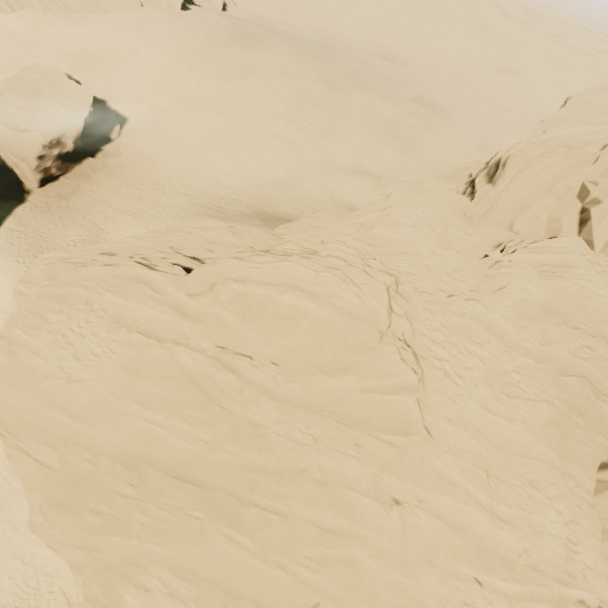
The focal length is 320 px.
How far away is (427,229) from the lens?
18.4 meters

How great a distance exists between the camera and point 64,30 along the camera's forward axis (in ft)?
120

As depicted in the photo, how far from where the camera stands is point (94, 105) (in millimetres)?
30056

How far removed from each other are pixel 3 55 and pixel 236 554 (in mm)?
49901

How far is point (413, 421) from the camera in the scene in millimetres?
10872

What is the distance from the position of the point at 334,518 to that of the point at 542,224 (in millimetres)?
20962

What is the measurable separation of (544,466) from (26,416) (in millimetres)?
20314

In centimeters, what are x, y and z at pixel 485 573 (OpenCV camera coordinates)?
(591, 876, 1033)

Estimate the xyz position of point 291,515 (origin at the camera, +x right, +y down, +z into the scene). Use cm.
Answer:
(-42, 750, 1138)

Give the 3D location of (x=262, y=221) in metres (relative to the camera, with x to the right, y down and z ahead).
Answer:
(-3.74, -7.51, 29.48)

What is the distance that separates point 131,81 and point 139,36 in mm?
7574

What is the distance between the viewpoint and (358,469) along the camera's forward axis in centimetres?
1099

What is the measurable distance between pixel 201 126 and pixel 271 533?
3767 centimetres

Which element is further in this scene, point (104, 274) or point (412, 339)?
point (104, 274)

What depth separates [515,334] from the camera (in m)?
14.6

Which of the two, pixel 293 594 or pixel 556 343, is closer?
pixel 293 594

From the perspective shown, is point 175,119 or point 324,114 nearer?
point 175,119

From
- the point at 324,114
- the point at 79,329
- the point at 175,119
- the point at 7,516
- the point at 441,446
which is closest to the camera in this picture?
the point at 441,446

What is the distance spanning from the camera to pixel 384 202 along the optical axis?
2282 cm

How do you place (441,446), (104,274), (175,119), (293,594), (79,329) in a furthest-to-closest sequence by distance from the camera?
(175,119), (104,274), (79,329), (293,594), (441,446)

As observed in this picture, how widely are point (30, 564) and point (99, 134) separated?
113 ft

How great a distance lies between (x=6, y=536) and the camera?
17.6 metres

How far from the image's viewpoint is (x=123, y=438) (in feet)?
41.7
